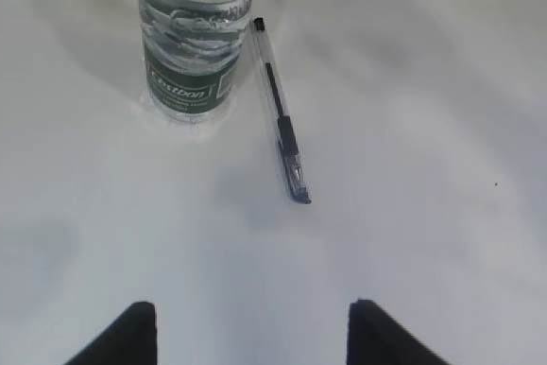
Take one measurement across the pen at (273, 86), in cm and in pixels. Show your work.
True size: about 15.1 cm
Edges: (257, 18), (302, 203)
Apparent size = sqrt((302 - 257)^2 + (203 - 18)^2) = 190 px
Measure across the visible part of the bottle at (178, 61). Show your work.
True size: about 5.5 cm
Edges: (145, 61), (236, 61)
Apparent size = 236 - 145 = 91 px
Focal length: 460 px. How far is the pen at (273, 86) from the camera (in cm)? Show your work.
Distance = focal length * true size / apparent size = 460 * 15.1 / 190 = 36.6 cm
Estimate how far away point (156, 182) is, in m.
0.330
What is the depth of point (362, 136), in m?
0.362
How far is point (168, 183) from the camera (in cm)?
33.2
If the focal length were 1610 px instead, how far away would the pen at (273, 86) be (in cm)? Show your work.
Distance = focal length * true size / apparent size = 1610 * 15.1 / 190 = 128.0 cm
